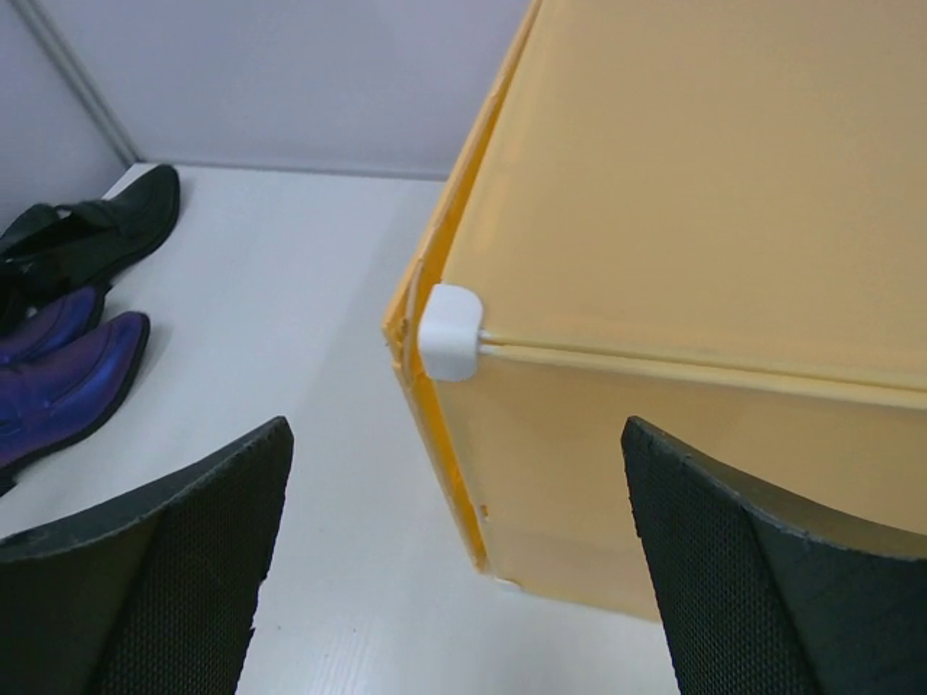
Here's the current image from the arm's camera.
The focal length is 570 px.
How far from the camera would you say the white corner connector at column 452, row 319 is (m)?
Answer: 0.204m
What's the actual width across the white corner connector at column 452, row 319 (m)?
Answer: 0.022m
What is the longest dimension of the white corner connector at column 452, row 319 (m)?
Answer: 0.035m
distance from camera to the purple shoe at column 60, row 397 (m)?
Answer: 0.618m
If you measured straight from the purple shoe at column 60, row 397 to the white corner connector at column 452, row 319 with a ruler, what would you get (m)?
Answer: 0.607m
